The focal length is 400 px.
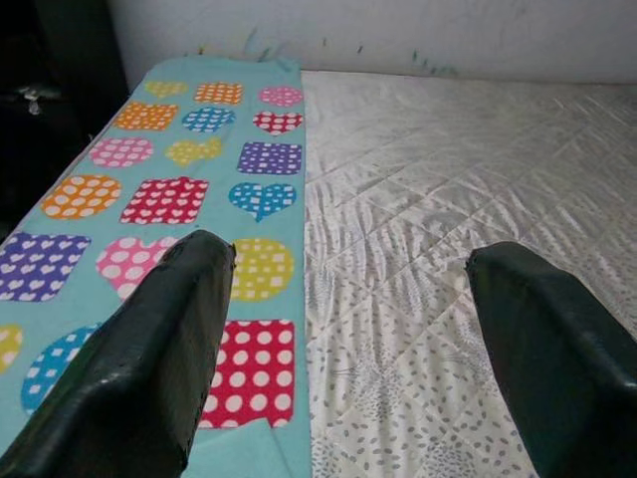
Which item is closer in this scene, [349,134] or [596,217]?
[596,217]

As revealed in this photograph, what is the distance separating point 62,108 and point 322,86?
71.1 centimetres

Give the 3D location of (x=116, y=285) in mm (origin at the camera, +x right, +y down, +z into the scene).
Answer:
(-289, 67, 578)

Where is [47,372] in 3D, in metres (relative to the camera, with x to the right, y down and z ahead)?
(-0.315, 0.155, 0.469)

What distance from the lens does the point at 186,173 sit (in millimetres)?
800

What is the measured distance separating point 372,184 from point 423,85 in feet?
2.035

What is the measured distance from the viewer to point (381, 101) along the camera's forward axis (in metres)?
1.145

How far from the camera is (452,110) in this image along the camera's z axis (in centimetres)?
112.4

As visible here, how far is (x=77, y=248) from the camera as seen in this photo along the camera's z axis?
2.065 feet

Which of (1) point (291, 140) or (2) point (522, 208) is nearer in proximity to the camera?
(2) point (522, 208)

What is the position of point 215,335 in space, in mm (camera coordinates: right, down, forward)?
(-23, 21, 90)

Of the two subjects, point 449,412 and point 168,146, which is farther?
point 168,146

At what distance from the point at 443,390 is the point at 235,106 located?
2.771 ft

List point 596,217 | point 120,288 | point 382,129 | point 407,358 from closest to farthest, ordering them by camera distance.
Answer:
point 407,358 < point 120,288 < point 596,217 < point 382,129

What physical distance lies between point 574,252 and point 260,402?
569 mm

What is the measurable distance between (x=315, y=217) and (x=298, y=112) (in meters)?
0.438

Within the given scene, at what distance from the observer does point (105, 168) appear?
0.797 metres

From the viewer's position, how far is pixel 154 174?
79.4 cm

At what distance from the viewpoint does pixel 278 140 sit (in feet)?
3.044

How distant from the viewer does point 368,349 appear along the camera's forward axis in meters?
0.519

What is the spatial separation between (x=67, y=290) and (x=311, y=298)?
0.339m

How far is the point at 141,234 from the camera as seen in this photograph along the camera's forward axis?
2.171 feet

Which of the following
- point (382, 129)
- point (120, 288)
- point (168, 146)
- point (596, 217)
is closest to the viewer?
point (120, 288)
